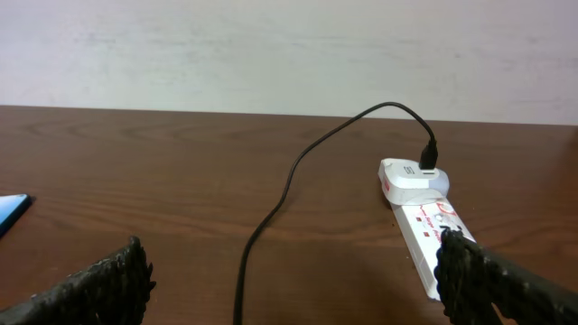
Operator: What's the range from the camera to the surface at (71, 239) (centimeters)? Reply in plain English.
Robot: The distance between the lens and the surface at (71, 239) is 32.1 centimetres.
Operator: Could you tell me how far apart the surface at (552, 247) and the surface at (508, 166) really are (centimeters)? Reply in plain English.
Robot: The distance of the surface at (552, 247) from the surface at (508, 166) is about 17.4 centimetres.
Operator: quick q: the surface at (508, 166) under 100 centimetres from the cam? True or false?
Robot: true
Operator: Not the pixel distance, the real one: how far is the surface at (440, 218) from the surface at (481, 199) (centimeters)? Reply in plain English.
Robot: The surface at (481, 199) lies at a distance from the surface at (440, 218) of about 12.0 centimetres.
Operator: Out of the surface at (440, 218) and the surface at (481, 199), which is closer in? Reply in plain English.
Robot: Of the surface at (440, 218) and the surface at (481, 199), the one in front from the camera's view is the surface at (440, 218).
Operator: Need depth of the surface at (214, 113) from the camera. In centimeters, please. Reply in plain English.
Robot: Measured from the camera, the surface at (214, 113) is 62.4 centimetres away.
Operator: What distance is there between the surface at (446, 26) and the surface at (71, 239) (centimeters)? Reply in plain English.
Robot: The surface at (446, 26) and the surface at (71, 239) are 65.1 centimetres apart.
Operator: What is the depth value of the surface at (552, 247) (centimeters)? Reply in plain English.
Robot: The camera is separated from the surface at (552, 247) by 31.7 centimetres.
